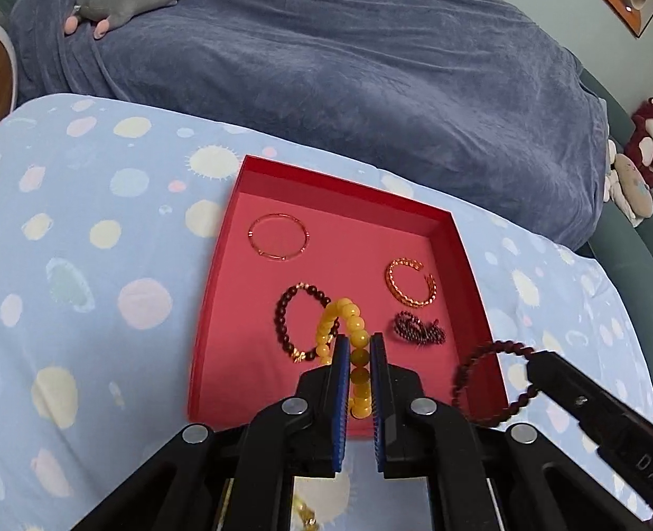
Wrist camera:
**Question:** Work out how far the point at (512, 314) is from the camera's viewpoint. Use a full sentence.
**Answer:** The distance between the lens and the point at (512, 314) is 0.363 m.

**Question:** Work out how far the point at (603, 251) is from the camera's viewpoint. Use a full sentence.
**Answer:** The distance between the lens and the point at (603, 251) is 0.940 m.

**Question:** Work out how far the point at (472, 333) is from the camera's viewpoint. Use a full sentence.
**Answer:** The distance between the lens and the point at (472, 333) is 0.285 m.

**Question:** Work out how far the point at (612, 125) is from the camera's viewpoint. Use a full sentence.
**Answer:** The distance between the lens and the point at (612, 125) is 1.239 m.

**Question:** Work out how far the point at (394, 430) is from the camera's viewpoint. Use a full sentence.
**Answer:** The distance between the lens and the point at (394, 430) is 0.071 m.

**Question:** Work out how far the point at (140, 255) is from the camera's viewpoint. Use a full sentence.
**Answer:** The distance between the lens and the point at (140, 255) is 0.254 m.

